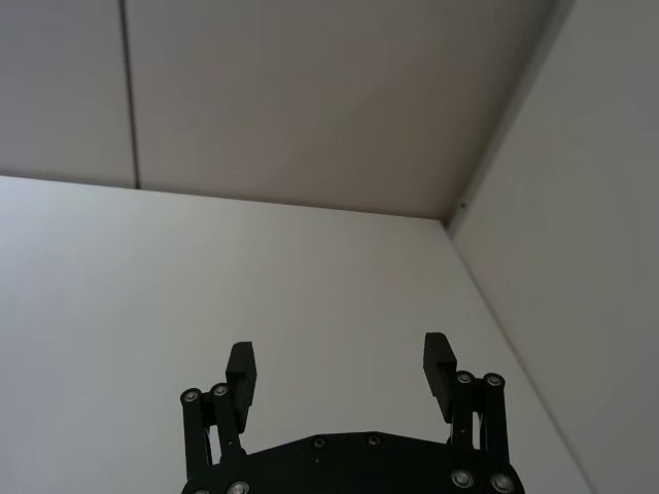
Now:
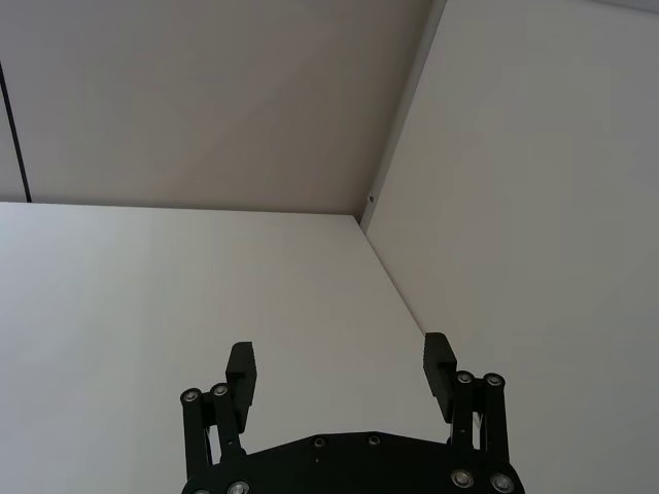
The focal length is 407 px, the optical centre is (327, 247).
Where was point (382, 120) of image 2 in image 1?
[483, 124]
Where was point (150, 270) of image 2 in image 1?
[245, 261]
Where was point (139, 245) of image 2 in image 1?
[234, 236]
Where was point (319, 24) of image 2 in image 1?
[431, 23]
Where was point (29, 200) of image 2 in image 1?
[137, 186]
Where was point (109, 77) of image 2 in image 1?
[221, 73]
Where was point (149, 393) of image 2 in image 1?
hidden
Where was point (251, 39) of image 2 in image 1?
[360, 38]
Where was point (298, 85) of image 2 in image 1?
[401, 85]
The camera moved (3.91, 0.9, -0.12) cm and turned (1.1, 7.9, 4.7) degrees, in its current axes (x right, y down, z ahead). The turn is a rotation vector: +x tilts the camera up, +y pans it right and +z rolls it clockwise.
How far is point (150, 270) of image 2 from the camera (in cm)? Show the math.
In image 1: (245, 261)
Lens distortion: small
Corrected for the turn = (245, 261) rotated by (-1.1, -7.9, -4.7) degrees = (186, 279)
Disparity in x = 186 - 150 = 36 px
Pixels from centre = 186 - 327 = -141 px
Depth = (focal length * move right - pixels from centre * move ahead) / disparity = (407 * 3.91 - (-141) * (-0.12)) / 36 = (1591.37 - 16.92) / 36 = 1574.45 / 36 = 43.7 cm
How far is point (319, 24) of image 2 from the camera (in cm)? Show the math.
In image 1: (431, 23)
Lens distortion: small
Corrected for the turn = (431, 23) rotated by (-1.1, -7.9, -4.7) degrees = (355, 33)
Disparity in x = 355 - 319 = 36 px
Pixels from centre = 355 - 327 = 28 px
Depth = (focal length * move right - pixels from centre * move ahead) / disparity = (407 * 3.91 - 28 * (-0.12)) / 36 = (1591.37 - (-3.36)) / 36 = 1594.73 / 36 = 44.3 cm
